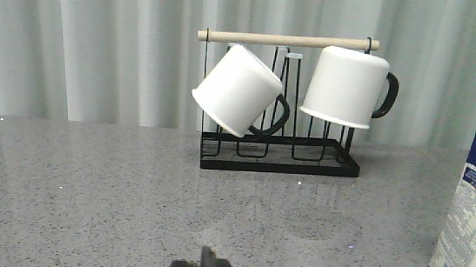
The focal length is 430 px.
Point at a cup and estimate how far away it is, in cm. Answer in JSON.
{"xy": [238, 89], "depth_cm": 53.3}
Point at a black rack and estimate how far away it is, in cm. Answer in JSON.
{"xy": [306, 154], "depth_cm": 68.7}
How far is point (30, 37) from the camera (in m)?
0.740
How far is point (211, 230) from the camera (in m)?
0.460
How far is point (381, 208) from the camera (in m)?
0.531
